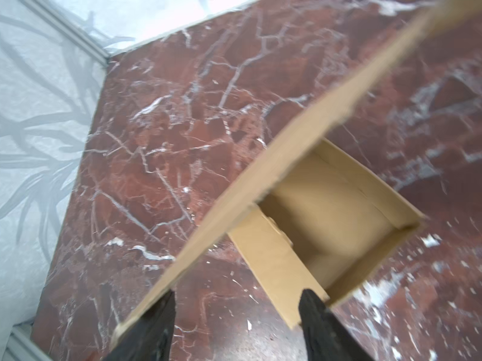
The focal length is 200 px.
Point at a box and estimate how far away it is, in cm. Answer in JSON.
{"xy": [331, 221], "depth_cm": 25.4}
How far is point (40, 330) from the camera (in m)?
0.452
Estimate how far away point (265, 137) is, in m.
0.320
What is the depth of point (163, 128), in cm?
42.9
